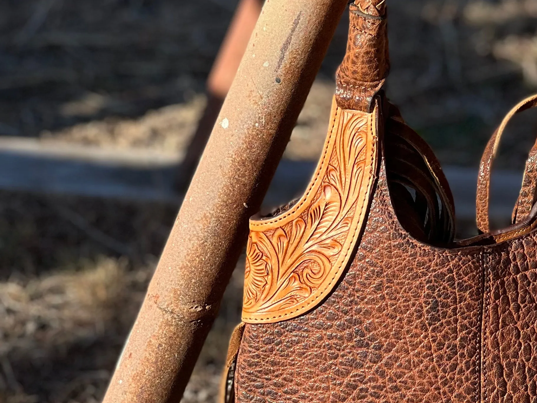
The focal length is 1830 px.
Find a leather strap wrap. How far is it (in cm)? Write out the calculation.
Position in the image: (363, 61)
Opposite edges: (354, 110), (371, 14)
Size in the image = √((371 - 354)² + (110 - 14)²) = 97 px
Real size ≈ 6.0 cm
Distance from the camera = focal length × real size / size in the image = 1830 × 6.0 / 97 = 113.2 cm
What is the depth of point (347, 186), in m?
1.130
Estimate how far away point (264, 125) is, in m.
1.195
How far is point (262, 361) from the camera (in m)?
1.152
